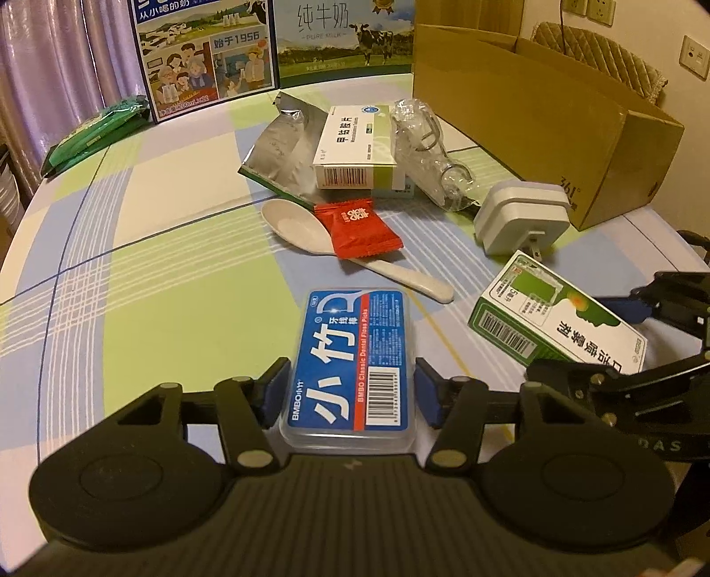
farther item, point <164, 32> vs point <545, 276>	point <164, 32>
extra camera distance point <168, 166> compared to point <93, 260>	10cm
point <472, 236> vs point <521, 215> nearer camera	point <521, 215>
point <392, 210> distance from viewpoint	28cm
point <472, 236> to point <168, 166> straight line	35cm
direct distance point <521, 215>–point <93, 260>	35cm
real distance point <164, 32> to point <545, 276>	57cm
